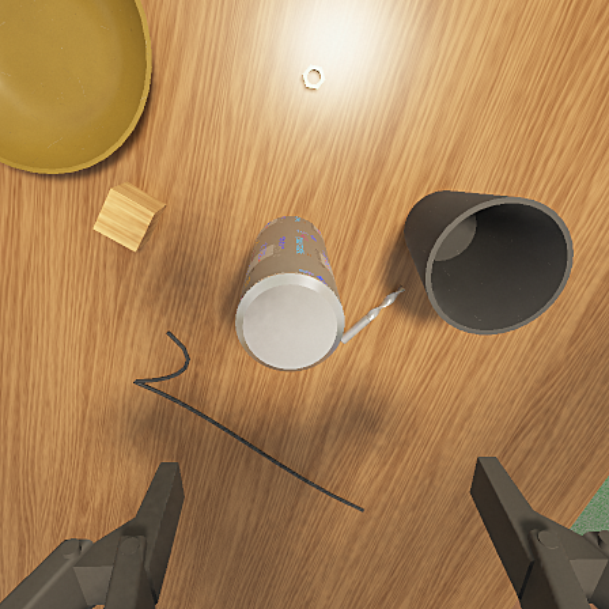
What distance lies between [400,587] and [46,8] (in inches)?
23.67

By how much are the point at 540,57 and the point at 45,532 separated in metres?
0.59

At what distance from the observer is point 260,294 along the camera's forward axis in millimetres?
202

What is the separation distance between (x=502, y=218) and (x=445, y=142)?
67 millimetres

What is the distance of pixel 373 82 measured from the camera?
0.29 m

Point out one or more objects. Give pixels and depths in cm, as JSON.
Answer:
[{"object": "cup", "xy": [488, 258], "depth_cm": 30.6}, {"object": "nut", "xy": [321, 74], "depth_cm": 28.0}, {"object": "bowl", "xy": [26, 40], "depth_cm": 26.9}, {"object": "can", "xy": [290, 298], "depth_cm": 20.3}, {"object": "block", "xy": [129, 215], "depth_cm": 28.7}]

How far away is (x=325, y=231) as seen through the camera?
1.076 feet

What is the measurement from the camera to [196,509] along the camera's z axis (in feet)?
1.43

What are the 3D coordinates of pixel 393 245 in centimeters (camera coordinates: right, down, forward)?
(6.7, -4.5, 33.4)

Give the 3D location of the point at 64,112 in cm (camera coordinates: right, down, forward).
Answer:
(-16.0, -12.8, 28.6)

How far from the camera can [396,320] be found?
359 mm

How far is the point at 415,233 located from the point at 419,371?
0.467 feet

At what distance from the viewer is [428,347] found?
1.212 feet

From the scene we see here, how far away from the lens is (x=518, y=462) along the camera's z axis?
1.382 feet

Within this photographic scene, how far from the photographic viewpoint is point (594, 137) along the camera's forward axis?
0.31 metres
